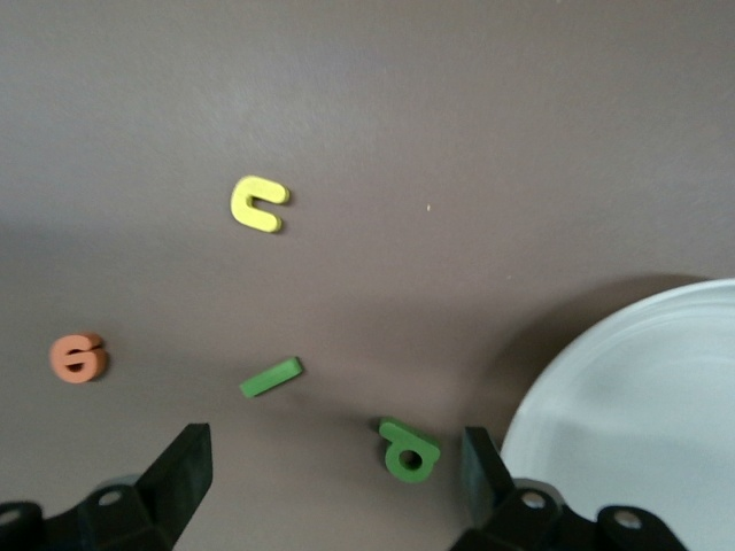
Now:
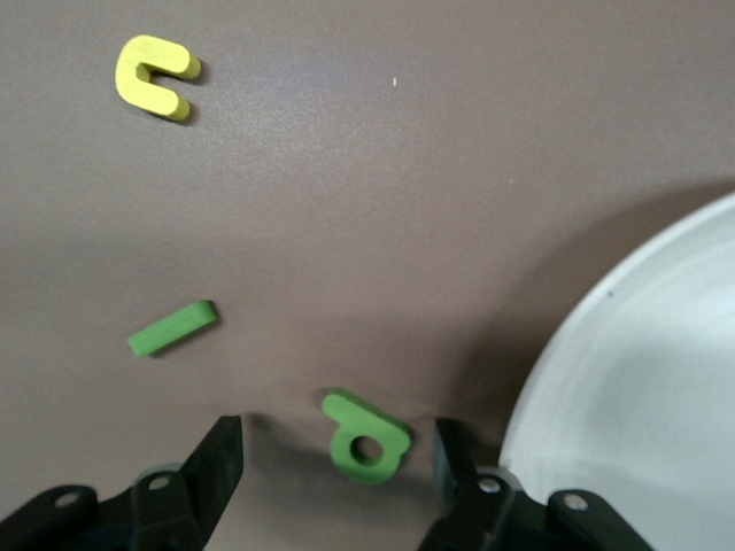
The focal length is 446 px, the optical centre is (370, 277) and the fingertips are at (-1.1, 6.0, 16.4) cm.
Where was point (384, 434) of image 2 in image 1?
[422, 448]
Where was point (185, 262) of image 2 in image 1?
[278, 329]
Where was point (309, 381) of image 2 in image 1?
[369, 412]
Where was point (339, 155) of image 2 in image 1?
[389, 255]
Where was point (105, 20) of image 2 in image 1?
[219, 160]
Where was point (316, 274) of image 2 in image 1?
[372, 337]
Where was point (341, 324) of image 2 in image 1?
[391, 372]
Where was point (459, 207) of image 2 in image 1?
[472, 293]
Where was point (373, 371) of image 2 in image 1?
[413, 403]
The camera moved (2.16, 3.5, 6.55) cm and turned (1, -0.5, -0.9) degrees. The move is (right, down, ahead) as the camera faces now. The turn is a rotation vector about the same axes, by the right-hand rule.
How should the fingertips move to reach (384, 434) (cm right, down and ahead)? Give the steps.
In image 1: (422, 448)
Lens distortion: small
With the camera's turn undone = (422, 448) rotated by (-1, 0.5, 0.9) degrees = (424, 458)
Shift in x = 424 - 384 = 40 px
Pixels from centre = 424 - 370 = 54 px
Depth = (focal length * move right - pixels from centre * move ahead) / shift = (446 * 2.16 - 54 * 6.55) / 40 = (963.36 - 353.7) / 40 = 609.66 / 40 = 15.2 cm
Right of the camera = (x - centre x) * depth / focal length = (384 - 370) * 15.2 / 446 = 0.5 cm
Down from the camera = (y - centre y) * depth / focal length = (434 - 277) * 15.2 / 446 = 5.4 cm
Offset = (right, down, depth) - fingertips = (0.5, 5.4, 15.2) - (-1.1, 6.0, 16.4) = (1.6, -0.6, -1.2) cm
Would closing now pinch that exact spot? yes
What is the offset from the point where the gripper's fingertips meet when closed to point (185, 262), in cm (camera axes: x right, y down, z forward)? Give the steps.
In image 1: (278, 329)
Lens distortion: small
With the camera's turn undone = (278, 329) rotated by (-1, 0.5, 0.9) degrees = (281, 335)
Shift in x = 281 - 185 = 96 px
Pixels from centre = 281 - 370 = -89 px
Depth = (focal length * move right - pixels from centre * move ahead) / shift = (446 * 2.16 - (-89) * 6.55) / 96 = (963.36 - (-582.95)) / 96 = 1546.31 / 96 = 16.1 cm
Right of the camera = (x - centre x) * depth / focal length = (185 - 370) * 16.1 / 446 = -6.7 cm
Down from the camera = (y - centre y) * depth / focal length = (262 - 277) * 16.1 / 446 = -0.5 cm
Offset = (right, down, depth) - fingertips = (-6.7, -0.5, 16.1) - (-1.1, 6.0, 16.4) = (-5.6, -6.5, -0.3) cm
Would closing now pinch that exact spot? no
